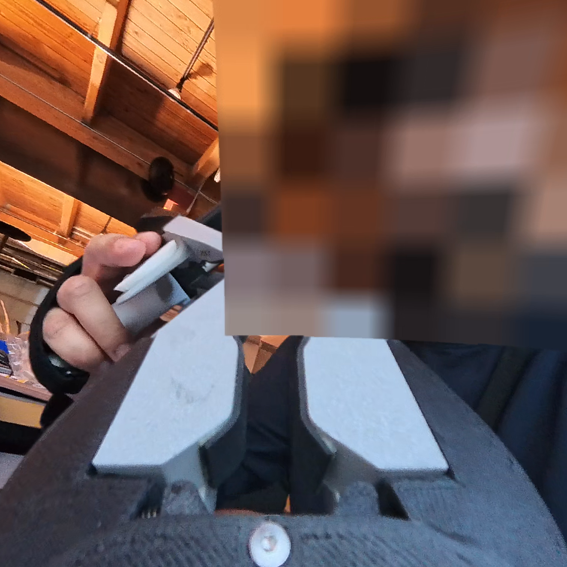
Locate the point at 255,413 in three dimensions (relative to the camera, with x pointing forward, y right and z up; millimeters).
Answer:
(408, -36, -158)

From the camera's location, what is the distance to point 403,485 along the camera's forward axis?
0.060m

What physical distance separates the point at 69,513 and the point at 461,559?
0.061 meters

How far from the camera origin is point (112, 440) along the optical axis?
0.065 meters

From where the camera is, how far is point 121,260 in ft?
0.632

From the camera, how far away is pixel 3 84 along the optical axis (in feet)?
11.033

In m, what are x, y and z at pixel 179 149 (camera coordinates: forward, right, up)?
(4.160, -1.265, 1.579)

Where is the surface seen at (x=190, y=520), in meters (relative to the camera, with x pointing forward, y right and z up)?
(0.050, -0.014, -0.036)

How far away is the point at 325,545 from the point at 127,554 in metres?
0.028

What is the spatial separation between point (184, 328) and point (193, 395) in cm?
2.5

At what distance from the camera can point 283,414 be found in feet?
1.303

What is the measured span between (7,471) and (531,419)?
0.528 m

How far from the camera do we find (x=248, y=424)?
405 millimetres

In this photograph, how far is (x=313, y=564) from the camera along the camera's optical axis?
46 millimetres

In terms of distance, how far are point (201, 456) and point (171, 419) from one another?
10 millimetres

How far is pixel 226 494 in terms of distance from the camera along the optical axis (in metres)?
0.391

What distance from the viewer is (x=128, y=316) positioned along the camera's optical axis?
21.7 cm
